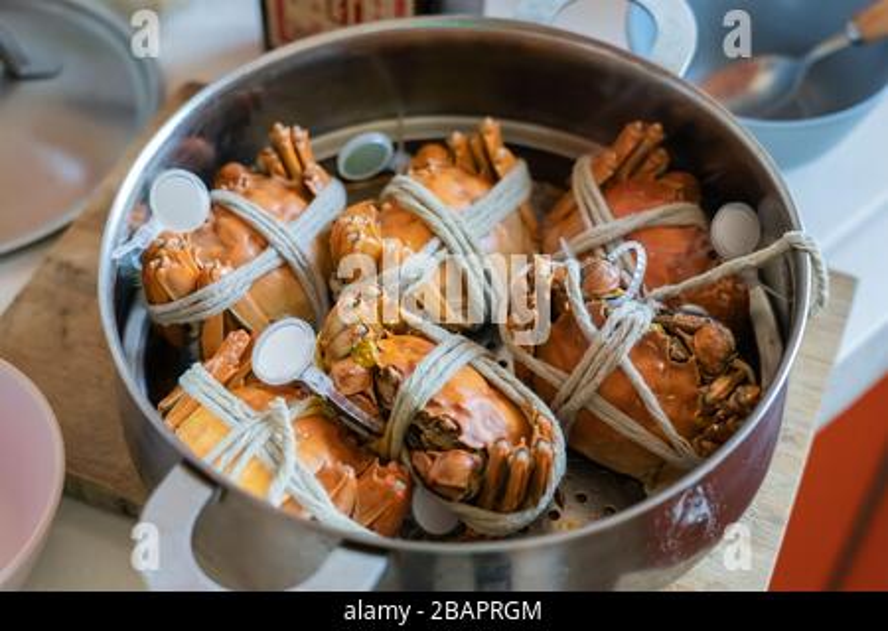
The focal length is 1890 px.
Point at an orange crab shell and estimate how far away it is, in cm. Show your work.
Location: (314, 446)
Edge pixels: (176, 389), (407, 509)
Apparent size = √((407 - 176)² + (509 - 389)²) = 260 px
Actual size ≈ 9.4 cm
Depth = focal length · actual size / apparent size = 1890 · 9.4 / 260 = 68.3 cm
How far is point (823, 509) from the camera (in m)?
0.934
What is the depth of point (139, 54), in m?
0.893
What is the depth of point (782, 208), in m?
0.711
